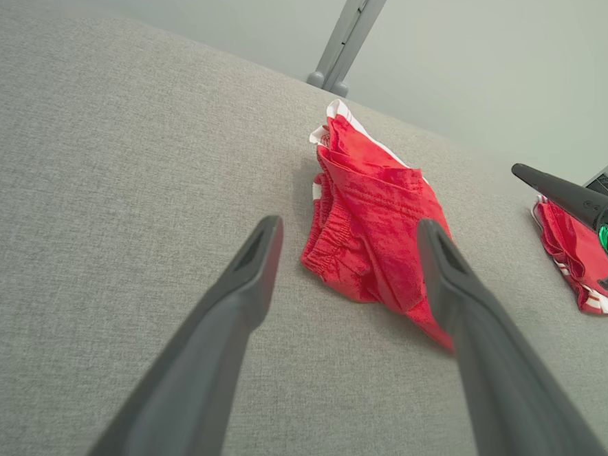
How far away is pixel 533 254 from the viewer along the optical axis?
0.411 meters

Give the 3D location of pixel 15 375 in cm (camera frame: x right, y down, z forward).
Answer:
(-13.8, 7.1, 17.2)

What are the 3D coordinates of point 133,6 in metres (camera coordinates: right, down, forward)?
(-0.347, -0.451, 0.679)

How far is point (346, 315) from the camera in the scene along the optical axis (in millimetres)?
252

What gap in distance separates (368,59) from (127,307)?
0.790 metres

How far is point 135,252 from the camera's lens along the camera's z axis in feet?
0.724

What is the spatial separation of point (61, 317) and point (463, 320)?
20.4cm

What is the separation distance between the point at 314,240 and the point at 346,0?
2.142ft

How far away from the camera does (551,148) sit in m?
0.975

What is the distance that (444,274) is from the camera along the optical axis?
0.257 feet

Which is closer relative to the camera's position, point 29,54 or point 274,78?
point 29,54

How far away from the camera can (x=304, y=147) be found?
34.7 centimetres

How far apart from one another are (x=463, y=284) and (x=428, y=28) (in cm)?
85.0

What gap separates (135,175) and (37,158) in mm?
59

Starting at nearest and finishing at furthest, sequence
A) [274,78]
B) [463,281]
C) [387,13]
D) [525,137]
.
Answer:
[463,281] → [274,78] → [387,13] → [525,137]

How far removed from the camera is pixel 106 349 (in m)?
0.191

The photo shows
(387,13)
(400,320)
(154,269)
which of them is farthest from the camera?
(387,13)

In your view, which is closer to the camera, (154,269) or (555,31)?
(154,269)

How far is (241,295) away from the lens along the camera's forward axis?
0.078m

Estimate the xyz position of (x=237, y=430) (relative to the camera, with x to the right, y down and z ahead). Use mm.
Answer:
(-36, 113, 196)

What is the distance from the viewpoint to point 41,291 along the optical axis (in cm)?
19.2

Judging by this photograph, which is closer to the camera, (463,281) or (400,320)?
(463,281)

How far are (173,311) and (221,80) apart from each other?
0.268 m
